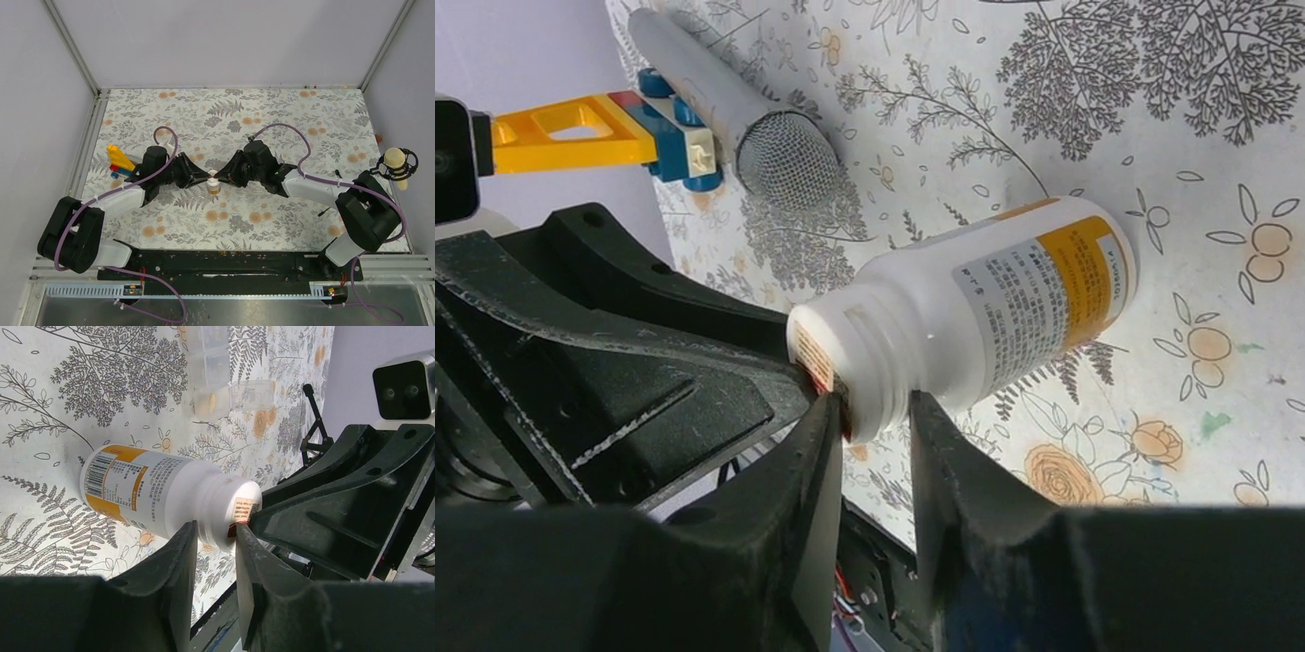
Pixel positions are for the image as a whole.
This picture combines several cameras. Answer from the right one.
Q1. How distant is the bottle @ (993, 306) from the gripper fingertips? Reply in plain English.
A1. Roughly 3.9 cm.

